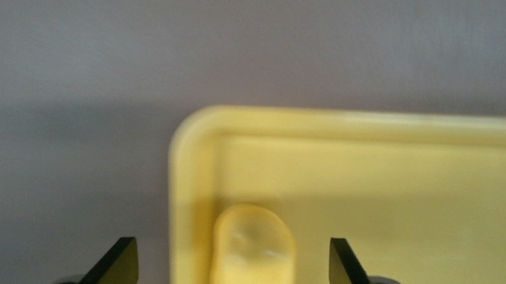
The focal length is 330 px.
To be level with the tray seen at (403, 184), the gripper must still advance 7.4 cm.
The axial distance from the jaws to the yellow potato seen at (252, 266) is 4.9 cm.
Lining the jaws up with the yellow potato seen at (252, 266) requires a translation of 0.9 cm to the right and 2.9 cm down.
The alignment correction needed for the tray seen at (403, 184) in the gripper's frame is 11.8 cm to the right and 2.1 cm up.
